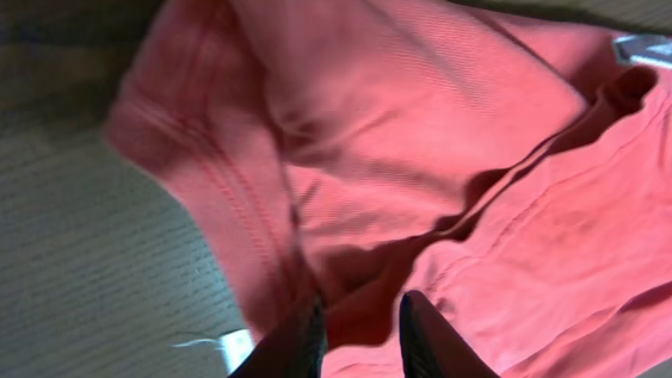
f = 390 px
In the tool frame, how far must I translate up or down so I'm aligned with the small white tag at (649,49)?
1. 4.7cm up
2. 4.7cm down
1. 4.7cm up
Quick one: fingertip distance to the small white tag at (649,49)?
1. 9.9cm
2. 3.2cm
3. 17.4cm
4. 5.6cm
3. 17.4cm
